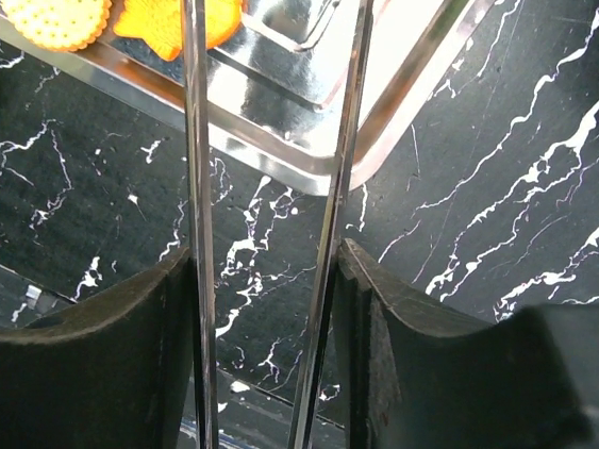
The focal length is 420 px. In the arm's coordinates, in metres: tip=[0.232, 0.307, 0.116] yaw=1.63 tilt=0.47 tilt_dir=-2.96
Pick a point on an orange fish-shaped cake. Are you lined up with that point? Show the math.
Orange fish-shaped cake: pixel (149, 18)
Going straight down, the gripper lands at: (282, 161)
Offset right in the picture: about -0.062 m
Offset up in the picture: about 0.074 m
Picture right, in the arm's axes = (cos(yaw), sin(yaw)) = (cos(1.63), sin(1.63)) = (-0.059, 0.998)
Picture up, in the arm's axes = (-sin(yaw), cos(yaw)) = (-0.998, -0.059)
Move = offset right * picture right + offset up * picture up = -0.062 * (-0.059, 0.998) + 0.074 * (-0.998, -0.059) = (-0.070, -0.066) m
New position = tip + move = (0.232, 0.307) + (-0.070, -0.066) = (0.162, 0.241) m
Length of the move = sqrt((-0.070)^2 + (-0.066)^2) = 0.096 m
Lined up (within 0.02 m)? 0.096 >= 0.02, so no
